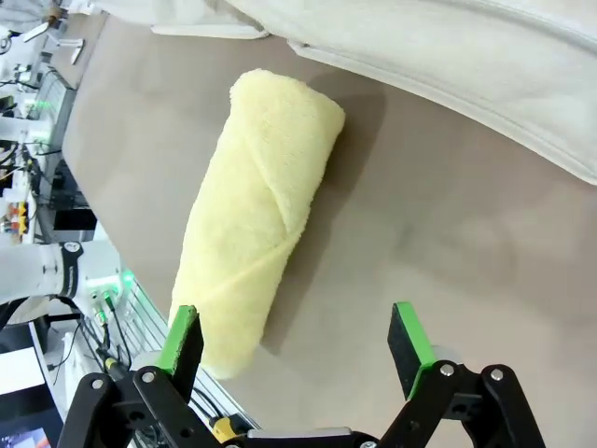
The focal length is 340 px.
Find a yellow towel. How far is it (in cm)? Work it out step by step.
Pixel: (249, 214)
Endpoints: (194, 205), (295, 243)
Size in pixels = sqrt((295 - 194)^2 + (243 - 205)^2) = 108 px
True size: about 7.5 cm
Depth = focal length * true size / size in pixels = 340 * 7.5 / 108 = 23.6 cm
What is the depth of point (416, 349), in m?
0.110
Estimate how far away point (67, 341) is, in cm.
88.8
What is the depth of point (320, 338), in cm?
25.1
